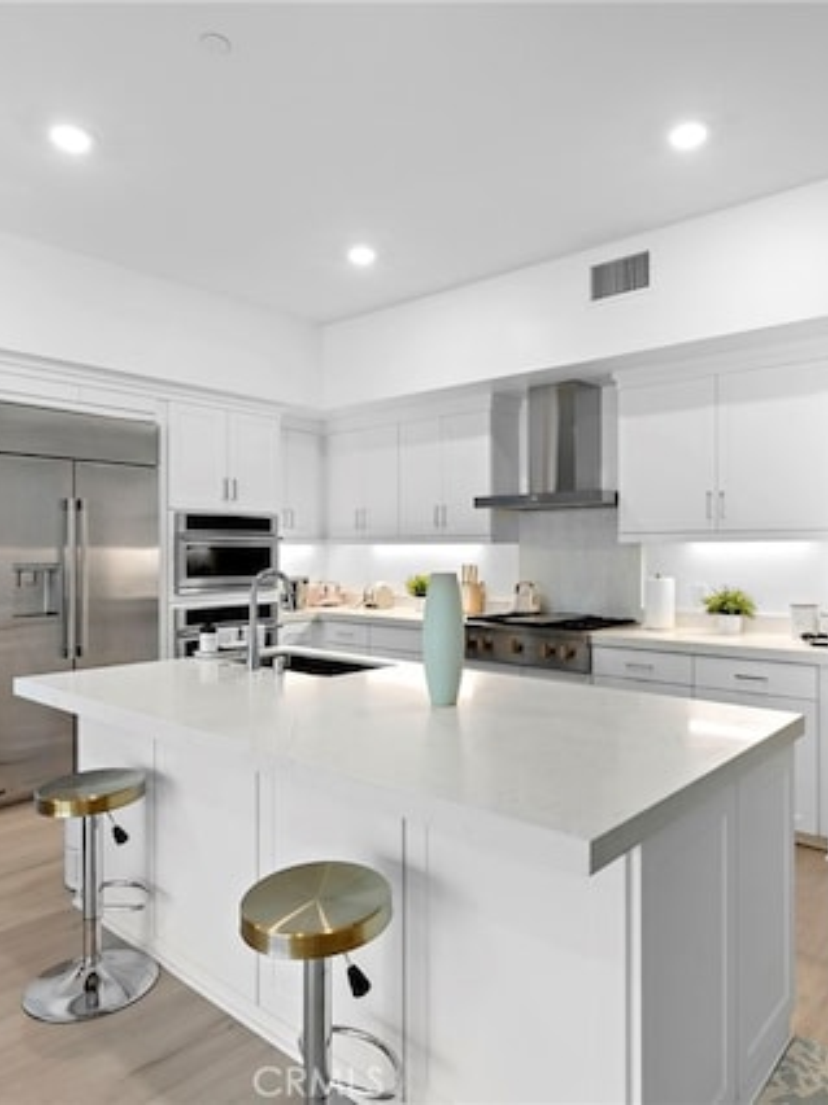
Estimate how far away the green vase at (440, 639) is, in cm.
208.6
